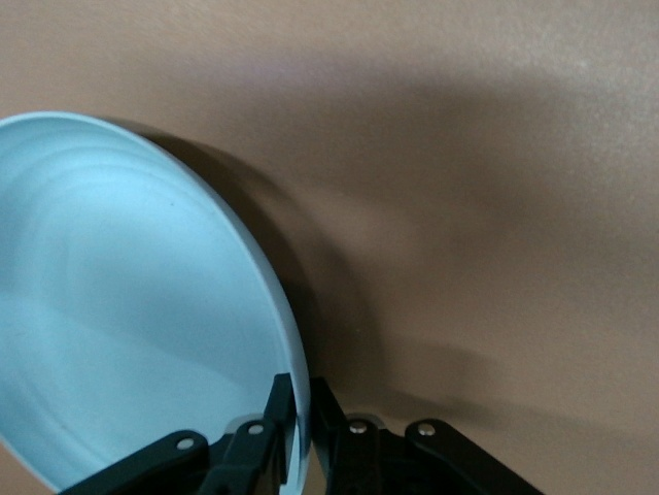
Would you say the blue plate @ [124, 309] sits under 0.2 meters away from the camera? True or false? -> true
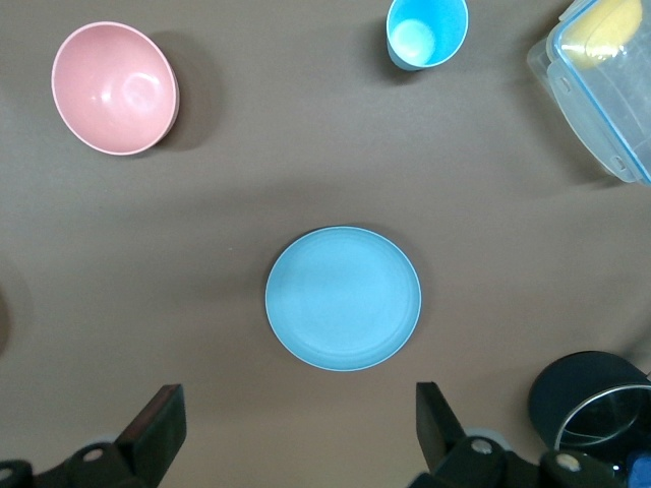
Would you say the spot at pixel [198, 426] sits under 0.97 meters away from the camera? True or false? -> true
